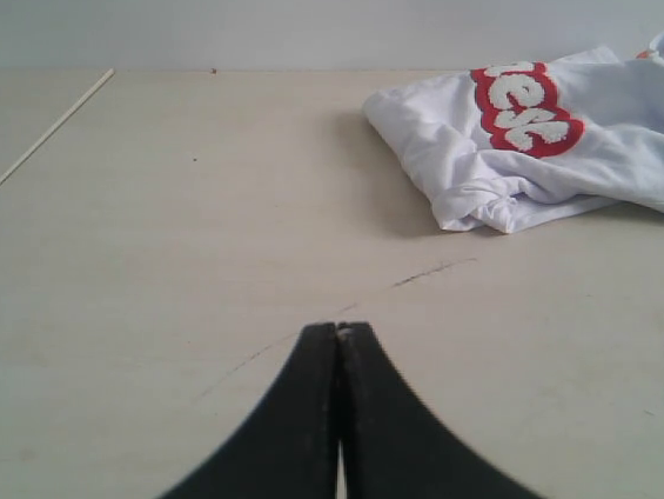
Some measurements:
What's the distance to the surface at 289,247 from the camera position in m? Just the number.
0.418

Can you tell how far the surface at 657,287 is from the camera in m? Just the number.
0.370

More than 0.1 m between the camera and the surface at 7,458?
Yes.

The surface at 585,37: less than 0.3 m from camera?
No.

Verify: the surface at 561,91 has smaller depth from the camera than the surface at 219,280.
No.

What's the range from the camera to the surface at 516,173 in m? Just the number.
0.421

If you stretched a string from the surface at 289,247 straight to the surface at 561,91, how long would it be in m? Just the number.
0.277

